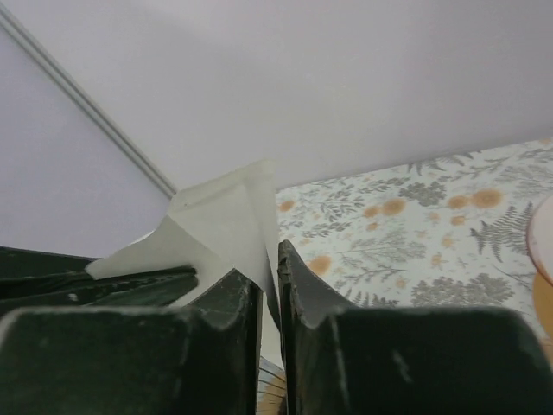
The spot at pixel (387, 169) is how far from the camera?
From the lens, the spot at pixel (387, 169) is about 69.5 cm away.
The spot at pixel (418, 226) is how far from the camera?
From the lens, the spot at pixel (418, 226) is about 55.6 cm away.
The spot at pixel (415, 316) is how far from the camera?
From the lens, the spot at pixel (415, 316) is about 3.4 cm away.
